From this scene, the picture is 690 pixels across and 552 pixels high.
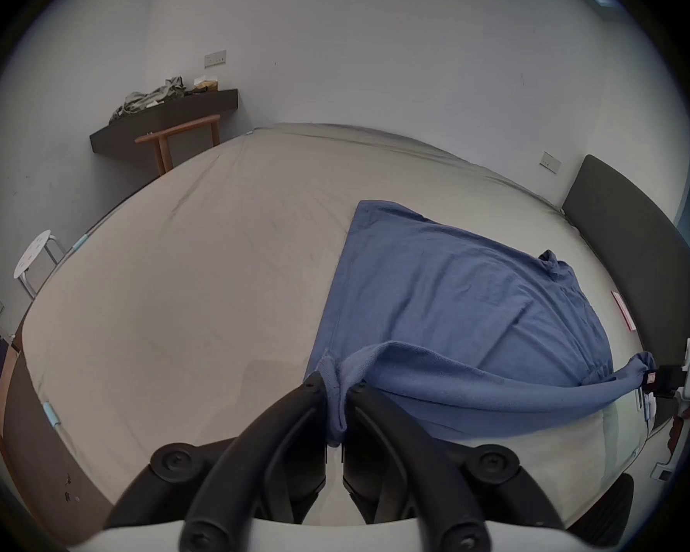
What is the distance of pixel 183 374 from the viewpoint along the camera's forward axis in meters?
0.169

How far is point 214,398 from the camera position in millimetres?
163

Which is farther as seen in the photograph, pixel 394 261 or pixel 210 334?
pixel 394 261

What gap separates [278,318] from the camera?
23.6 centimetres

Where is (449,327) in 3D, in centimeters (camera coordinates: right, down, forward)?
(13.5, 6.5, 25.8)

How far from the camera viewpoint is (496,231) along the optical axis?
47.8cm

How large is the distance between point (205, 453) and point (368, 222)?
1.262 feet

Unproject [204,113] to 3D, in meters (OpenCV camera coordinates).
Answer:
(-0.719, -0.856, 0.779)

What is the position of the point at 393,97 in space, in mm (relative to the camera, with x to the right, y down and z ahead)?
(270, -955, 907)

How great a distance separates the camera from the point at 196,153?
1181 millimetres

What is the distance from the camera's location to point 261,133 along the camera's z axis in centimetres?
84.6

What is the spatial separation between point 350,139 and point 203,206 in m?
0.734

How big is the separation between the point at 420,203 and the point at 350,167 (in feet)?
0.793

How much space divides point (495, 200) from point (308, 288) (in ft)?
2.539

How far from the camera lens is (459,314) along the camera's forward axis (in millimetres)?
274

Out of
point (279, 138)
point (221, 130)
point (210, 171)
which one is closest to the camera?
point (210, 171)

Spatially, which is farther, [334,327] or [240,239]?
[240,239]

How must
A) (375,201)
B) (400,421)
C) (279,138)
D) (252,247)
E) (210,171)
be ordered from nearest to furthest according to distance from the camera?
(400,421), (252,247), (375,201), (210,171), (279,138)

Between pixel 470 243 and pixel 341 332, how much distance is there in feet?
1.113

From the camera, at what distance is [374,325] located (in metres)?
0.246

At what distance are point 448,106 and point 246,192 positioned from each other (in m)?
1.163

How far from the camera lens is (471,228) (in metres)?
0.453
